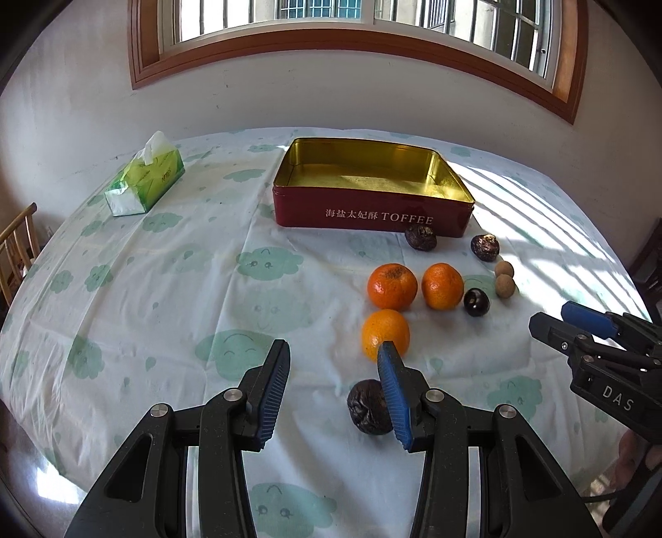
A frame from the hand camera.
Question: Pixel x=223, y=372 or pixel x=454, y=423, farther from camera?
A: pixel x=223, y=372
B: pixel x=454, y=423
Answer: A: pixel x=223, y=372

Question: Depth-wise, how much farther is pixel x=367, y=175 than pixel x=488, y=274?
A: 6.1 centimeters
B: 12.6 centimeters
C: 1.5 centimeters
D: 3.0 centimeters
Answer: B: 12.6 centimeters

Question: camera to pixel x=381, y=464 distance pls
A: 19.2 centimeters
B: 13.1 centimeters
Answer: B: 13.1 centimeters

Question: Tell me how far into the scene pixel x=362, y=420 sits, measured from the camera.
A: 29.2 centimeters
B: 13.3 centimeters
C: 6.1 centimeters
Answer: B: 13.3 centimeters

Question: Any idea how far pixel x=315, y=202 is from pixel x=454, y=423?
A: 23.9 centimeters
B: 41.4 centimeters
C: 8.0 centimeters
D: 13.8 centimeters
Answer: A: 23.9 centimeters

Question: Please tell me the depth of pixel x=315, y=202 as seen from the camera.
A: 25.8 centimeters
B: 14.4 centimeters
Answer: A: 25.8 centimeters

